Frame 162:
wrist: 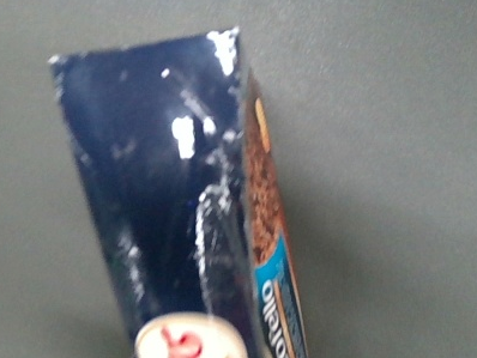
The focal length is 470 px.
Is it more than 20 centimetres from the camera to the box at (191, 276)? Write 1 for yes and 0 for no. 0
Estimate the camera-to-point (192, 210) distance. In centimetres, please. 10.4
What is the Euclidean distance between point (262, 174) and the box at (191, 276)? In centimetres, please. 4.1
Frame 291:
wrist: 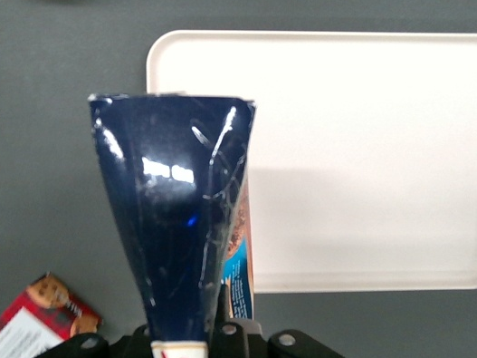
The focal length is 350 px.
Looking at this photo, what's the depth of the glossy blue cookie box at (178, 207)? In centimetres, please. 8.0
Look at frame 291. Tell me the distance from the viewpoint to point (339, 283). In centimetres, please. 34.3
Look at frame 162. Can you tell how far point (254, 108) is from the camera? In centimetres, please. 13.3
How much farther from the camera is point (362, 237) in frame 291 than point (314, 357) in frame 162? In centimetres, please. 14.0
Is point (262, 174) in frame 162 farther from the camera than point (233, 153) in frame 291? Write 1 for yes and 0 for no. 1
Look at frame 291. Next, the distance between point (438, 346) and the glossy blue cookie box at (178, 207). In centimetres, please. 38.9
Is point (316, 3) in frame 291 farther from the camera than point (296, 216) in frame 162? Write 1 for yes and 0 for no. 1
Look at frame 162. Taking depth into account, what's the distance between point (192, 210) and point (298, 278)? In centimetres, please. 10.6
